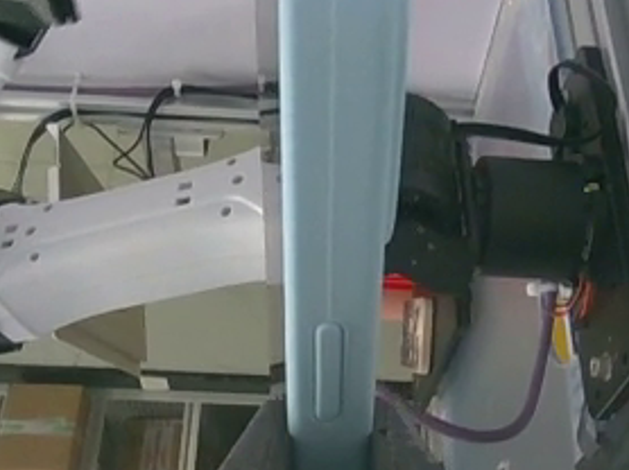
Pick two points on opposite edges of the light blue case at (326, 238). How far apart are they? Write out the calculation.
True size ~ 1.2 cm
Edges: (283, 238), (388, 238)
Size in pixels = 388 - 283 = 105 px
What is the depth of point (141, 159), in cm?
83.1
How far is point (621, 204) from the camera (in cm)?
42.0
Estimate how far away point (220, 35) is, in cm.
74.6
